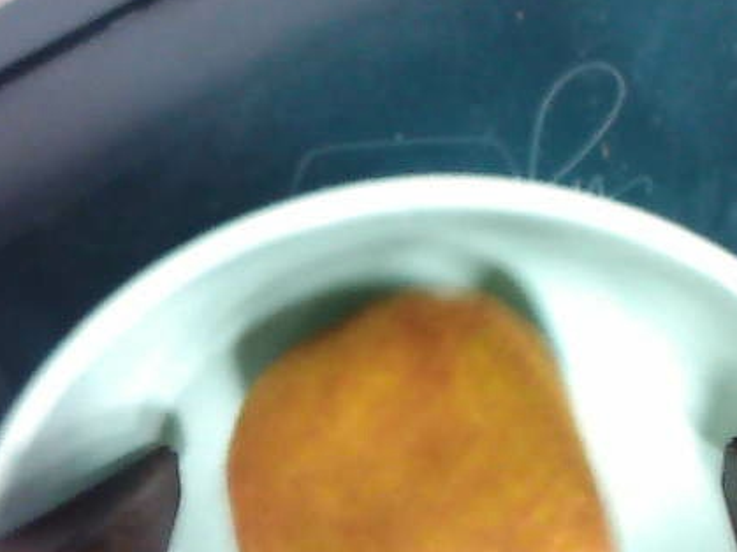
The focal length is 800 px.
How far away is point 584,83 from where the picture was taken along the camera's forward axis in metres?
0.147

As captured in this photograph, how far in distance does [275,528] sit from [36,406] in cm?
3.3

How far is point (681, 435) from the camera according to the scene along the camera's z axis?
0.128 meters

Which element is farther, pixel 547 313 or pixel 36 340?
pixel 36 340

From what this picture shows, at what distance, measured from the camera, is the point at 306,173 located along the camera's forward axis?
0.154 meters

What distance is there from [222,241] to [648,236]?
0.178 feet

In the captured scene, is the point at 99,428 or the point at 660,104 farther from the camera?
the point at 660,104

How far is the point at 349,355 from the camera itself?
112 millimetres

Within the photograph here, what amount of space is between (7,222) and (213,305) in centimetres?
6.8

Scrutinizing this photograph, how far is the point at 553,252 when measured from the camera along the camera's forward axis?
0.115 meters

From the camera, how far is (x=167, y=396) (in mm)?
123

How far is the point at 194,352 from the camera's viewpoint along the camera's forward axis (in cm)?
12.0

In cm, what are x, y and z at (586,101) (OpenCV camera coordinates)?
(4.1, -3.3, 14.8)

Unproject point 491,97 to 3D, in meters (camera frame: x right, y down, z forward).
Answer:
(0.023, -0.034, 0.149)

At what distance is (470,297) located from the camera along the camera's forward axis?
0.385ft

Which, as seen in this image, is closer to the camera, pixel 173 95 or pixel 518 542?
pixel 518 542

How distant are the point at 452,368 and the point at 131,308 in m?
0.042

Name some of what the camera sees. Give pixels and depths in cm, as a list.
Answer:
- orange-brown fruit (415,526): 10.3 cm
